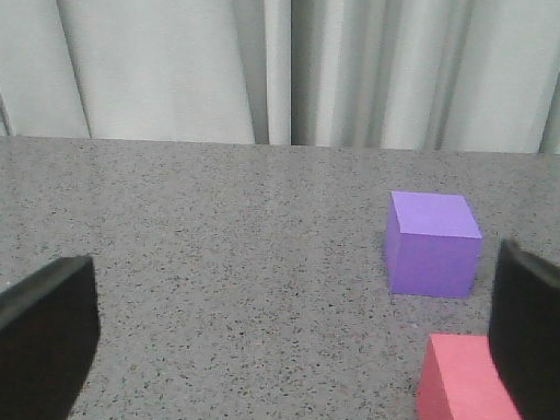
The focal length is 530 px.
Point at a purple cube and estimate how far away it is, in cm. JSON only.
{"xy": [434, 244], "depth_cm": 40.1}
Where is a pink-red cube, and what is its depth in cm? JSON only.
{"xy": [470, 394], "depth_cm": 27.7}
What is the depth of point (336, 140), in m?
0.67
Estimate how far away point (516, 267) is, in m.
0.09
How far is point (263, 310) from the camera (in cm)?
40.6
